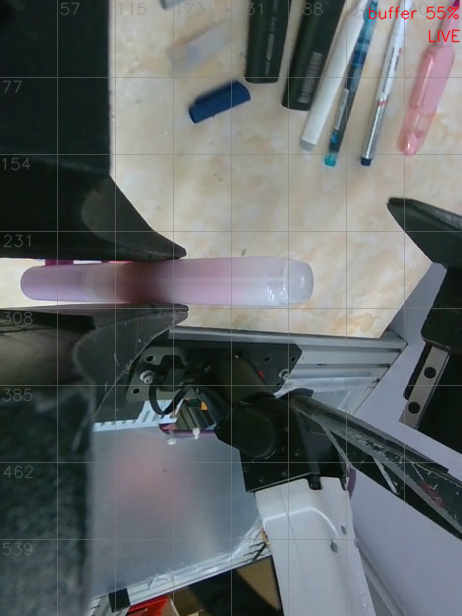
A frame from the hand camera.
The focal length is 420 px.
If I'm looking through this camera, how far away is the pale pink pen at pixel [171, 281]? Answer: About 123 millimeters.
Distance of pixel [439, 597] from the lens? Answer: About 563 millimeters.
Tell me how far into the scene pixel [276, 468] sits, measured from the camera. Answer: About 328 millimeters.
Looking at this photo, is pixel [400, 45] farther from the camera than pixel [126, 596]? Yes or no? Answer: No.
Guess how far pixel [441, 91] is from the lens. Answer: About 339 millimeters.
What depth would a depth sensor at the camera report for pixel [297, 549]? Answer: About 307 millimeters.
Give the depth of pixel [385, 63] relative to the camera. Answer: About 305 millimeters.
